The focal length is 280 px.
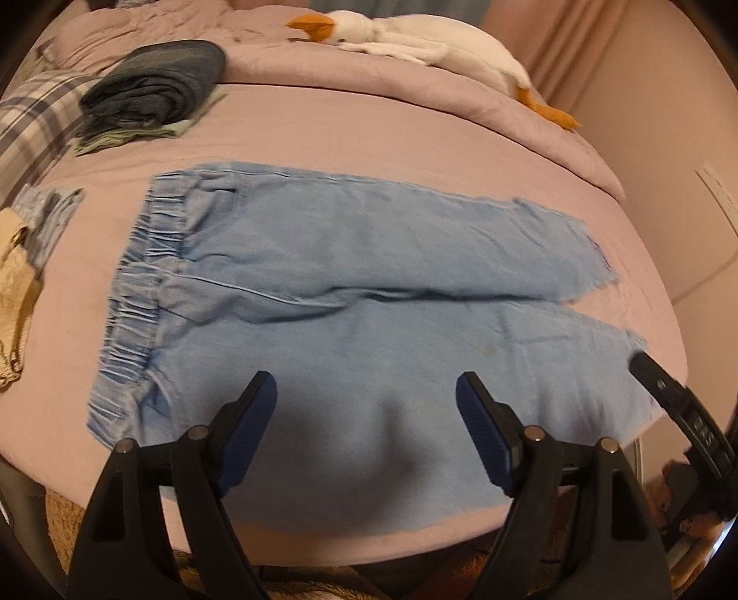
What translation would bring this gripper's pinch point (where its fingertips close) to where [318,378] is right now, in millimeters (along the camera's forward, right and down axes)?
(35, -29, 11)

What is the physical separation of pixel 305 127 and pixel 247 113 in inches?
4.03

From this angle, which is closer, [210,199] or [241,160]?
[210,199]

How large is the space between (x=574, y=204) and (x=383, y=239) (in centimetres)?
47.8

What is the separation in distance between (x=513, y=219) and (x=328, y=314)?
10.27 inches

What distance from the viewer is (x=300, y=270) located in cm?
18.4

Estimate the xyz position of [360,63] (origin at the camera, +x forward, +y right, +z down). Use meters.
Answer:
(0.391, -0.012, -0.449)

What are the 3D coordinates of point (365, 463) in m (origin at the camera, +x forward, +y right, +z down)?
(0.147, -0.001, 0.094)

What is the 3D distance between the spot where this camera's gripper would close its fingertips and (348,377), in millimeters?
44

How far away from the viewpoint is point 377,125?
14.42 inches

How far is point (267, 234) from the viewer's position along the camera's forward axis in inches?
8.04

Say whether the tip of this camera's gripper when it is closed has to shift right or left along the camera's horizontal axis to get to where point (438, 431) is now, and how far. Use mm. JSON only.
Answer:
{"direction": "right", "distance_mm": 47}

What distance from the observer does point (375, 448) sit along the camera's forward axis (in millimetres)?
153

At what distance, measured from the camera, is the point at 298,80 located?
1.262ft

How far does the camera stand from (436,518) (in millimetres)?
136

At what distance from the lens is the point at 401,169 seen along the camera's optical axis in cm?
31.4

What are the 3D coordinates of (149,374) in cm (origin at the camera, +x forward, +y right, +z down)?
(12.8, -12.9, 4.3)

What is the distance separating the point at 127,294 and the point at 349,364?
0.477 feet

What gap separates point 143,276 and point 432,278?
19.2cm

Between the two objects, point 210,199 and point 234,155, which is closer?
point 210,199

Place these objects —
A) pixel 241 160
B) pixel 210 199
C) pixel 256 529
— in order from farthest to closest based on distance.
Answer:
pixel 241 160 > pixel 210 199 > pixel 256 529

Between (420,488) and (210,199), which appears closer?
(420,488)

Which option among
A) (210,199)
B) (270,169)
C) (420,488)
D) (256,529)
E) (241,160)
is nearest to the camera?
(256,529)

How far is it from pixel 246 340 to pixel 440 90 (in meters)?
0.56

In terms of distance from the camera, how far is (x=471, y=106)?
451 mm

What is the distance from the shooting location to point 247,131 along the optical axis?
0.965ft

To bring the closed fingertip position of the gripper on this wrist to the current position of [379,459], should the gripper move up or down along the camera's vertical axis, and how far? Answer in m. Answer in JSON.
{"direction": "down", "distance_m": 0.058}
